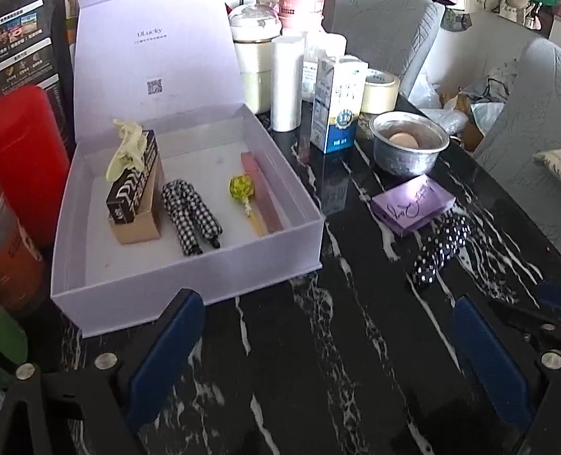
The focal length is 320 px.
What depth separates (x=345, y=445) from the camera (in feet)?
0.589

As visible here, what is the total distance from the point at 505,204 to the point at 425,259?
0.188 m

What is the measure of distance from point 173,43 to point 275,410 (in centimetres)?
42.2

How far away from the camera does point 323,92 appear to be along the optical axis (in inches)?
14.24

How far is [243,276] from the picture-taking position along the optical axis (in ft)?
0.830

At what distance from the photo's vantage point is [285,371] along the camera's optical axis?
22.1 cm

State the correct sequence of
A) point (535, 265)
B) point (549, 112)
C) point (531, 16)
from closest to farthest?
point (535, 265) < point (549, 112) < point (531, 16)

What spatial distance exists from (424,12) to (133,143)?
22.54 inches

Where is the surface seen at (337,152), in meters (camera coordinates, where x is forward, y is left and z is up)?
(0.410, -0.074, 0.098)

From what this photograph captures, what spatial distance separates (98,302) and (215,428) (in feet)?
0.400

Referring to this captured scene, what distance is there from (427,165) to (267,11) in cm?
31.0

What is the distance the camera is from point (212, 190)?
353 mm

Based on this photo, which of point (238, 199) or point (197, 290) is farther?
point (238, 199)

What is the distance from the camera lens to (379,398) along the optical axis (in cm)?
20.2

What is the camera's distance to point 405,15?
57.6cm

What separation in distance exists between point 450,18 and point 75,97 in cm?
214.8

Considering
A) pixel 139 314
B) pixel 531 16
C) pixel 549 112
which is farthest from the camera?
pixel 531 16

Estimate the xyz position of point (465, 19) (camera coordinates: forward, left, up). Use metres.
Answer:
(1.529, -1.176, 1.359)

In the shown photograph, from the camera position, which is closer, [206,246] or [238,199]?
[206,246]

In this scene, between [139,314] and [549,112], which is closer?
[139,314]

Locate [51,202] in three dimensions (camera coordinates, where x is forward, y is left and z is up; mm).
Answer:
(272, 238, 20)

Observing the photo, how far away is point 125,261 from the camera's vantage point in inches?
11.17

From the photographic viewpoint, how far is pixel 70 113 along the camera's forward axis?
34.2cm
